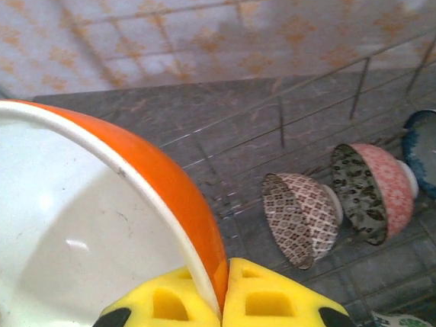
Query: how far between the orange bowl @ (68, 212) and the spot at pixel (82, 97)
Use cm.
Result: 59.2 cm
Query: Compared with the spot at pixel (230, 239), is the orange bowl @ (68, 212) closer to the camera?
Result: yes
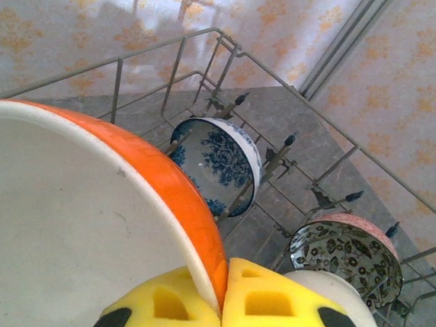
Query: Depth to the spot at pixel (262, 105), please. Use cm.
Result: 59.2 cm
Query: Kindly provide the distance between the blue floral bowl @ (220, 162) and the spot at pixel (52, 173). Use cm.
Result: 26.2 cm
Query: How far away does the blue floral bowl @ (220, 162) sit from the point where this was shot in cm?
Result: 36.9 cm
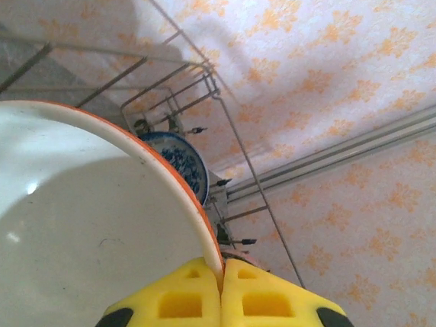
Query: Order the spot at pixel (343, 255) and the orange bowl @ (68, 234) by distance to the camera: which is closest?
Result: the orange bowl @ (68, 234)
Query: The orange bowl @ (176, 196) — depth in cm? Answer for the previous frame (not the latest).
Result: 7.2 cm
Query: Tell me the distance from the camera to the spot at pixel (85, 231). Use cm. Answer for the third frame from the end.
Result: 12.7 cm
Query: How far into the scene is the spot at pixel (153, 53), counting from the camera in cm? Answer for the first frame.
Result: 53.4 cm
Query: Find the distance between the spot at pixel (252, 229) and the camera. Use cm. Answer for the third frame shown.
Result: 69.5 cm
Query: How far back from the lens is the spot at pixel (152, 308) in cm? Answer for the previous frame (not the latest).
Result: 6.4 cm
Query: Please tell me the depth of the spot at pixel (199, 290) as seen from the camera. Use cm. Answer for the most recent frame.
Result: 7.1 cm
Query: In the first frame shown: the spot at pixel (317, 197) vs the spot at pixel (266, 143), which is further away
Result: the spot at pixel (266, 143)
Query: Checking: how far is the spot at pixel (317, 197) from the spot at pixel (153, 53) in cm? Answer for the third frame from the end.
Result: 39.0 cm
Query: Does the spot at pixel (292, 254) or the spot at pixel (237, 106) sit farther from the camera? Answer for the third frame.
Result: the spot at pixel (292, 254)
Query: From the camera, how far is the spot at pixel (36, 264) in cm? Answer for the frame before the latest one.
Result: 12.7 cm
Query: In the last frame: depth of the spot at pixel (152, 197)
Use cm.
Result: 11.8 cm
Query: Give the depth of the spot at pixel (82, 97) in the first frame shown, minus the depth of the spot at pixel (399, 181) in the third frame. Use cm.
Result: 8.8 cm
